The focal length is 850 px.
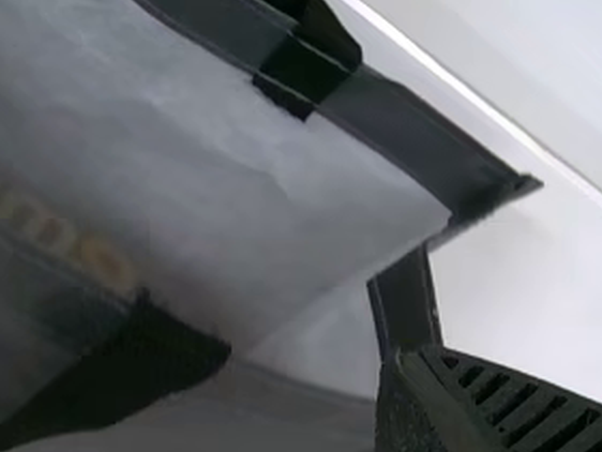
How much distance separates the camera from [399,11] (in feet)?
1.660

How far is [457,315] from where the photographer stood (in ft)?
1.365

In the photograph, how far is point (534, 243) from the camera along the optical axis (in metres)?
0.378

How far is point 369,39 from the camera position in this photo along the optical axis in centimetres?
33.4

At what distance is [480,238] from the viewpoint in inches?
15.10

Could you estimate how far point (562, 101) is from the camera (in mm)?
524

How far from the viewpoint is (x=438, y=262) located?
1.299 feet
